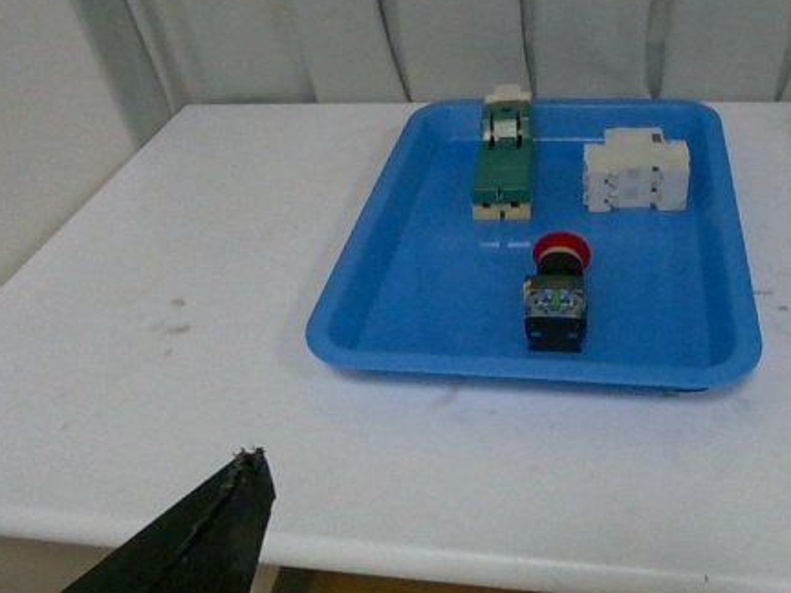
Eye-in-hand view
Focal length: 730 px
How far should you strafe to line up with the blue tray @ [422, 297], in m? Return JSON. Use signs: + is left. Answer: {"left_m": 0.055}
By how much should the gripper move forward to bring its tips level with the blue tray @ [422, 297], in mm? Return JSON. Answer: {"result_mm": 372}
